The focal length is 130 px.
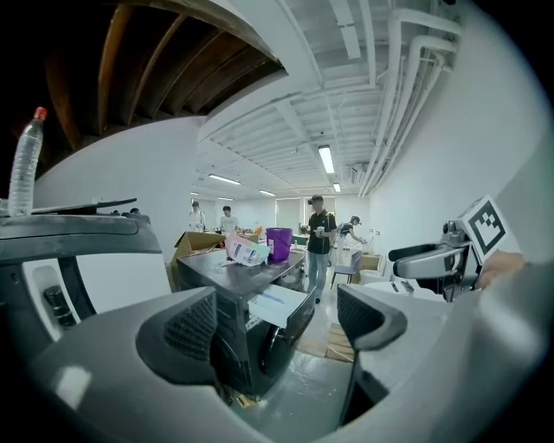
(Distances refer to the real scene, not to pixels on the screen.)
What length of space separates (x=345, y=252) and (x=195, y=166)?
577.7cm

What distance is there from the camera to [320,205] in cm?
194.4

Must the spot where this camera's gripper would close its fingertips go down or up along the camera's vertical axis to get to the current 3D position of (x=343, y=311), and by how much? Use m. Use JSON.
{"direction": "down", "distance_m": 0.023}

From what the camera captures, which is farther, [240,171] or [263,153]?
[240,171]

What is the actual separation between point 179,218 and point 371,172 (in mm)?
3878

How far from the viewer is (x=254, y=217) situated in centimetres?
540.3

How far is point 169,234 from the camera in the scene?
48.65 inches

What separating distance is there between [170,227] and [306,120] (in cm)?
236.6

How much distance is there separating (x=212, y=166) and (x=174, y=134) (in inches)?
95.06

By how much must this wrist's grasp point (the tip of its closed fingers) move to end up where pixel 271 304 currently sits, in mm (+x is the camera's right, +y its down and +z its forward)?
(-32, 222, 293)

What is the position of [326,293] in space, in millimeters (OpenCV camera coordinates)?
(875, 1282, 2133)

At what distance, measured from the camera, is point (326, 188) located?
15.676 ft

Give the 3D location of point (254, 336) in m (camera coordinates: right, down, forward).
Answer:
(-0.081, 0.389, 0.364)

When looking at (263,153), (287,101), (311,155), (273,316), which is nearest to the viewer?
(273,316)

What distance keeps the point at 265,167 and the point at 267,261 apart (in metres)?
3.391

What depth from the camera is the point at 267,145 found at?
2442mm

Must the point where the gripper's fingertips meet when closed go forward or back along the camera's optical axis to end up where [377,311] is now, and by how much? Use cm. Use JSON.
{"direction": "back", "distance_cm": 5.1}

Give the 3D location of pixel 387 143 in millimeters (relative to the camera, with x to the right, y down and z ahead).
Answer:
(1527, -1130, 1347)

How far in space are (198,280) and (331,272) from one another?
3304 millimetres

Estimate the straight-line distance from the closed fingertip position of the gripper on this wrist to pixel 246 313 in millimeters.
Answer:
364

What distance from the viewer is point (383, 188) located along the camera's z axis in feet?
9.113

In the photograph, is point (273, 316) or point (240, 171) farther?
point (240, 171)

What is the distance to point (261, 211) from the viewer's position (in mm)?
5313

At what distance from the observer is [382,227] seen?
2.906 metres

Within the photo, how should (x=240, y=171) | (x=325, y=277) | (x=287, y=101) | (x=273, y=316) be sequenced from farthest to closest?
(x=240, y=171) > (x=325, y=277) > (x=287, y=101) > (x=273, y=316)

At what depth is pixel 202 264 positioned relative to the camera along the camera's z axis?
21.66 inches

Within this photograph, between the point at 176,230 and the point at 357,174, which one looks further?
the point at 357,174
